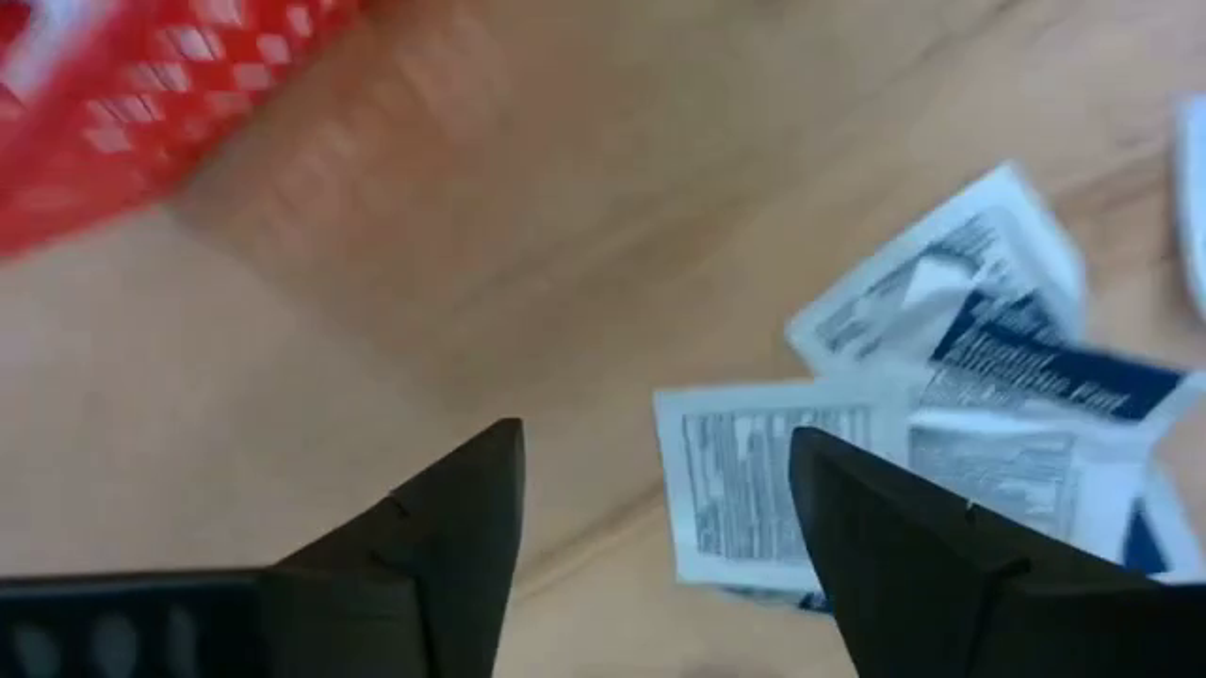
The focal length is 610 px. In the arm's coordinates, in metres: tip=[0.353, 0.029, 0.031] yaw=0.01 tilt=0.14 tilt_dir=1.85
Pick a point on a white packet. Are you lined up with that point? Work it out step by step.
White packet: pixel (726, 426)
Where the gripper would land: (660, 413)
Offset right in the picture ~ 0.014 m
Offset up in the picture ~ -0.002 m
Picture right, in the arm's axes = (cos(yaw), sin(yaw)) = (cos(0.01), sin(0.01)) = (1.000, 0.010)
Picture up, in the arm's axes = (-sin(yaw), cos(yaw)) = (-0.010, 1.000)
Move = offset right * picture right + offset up * picture up = 0.014 * (1.000, 0.010) + (-0.002) * (-0.010, 1.000) = (0.014, -0.002) m
Target = tip + move = (0.353, 0.029) + (0.014, -0.002) = (0.367, 0.027) m
Distance to move = sqrt(0.014**2 + (-0.002)**2) = 0.014 m
Lined up (within 0.02 m)? 0.014 < 0.02, so yes
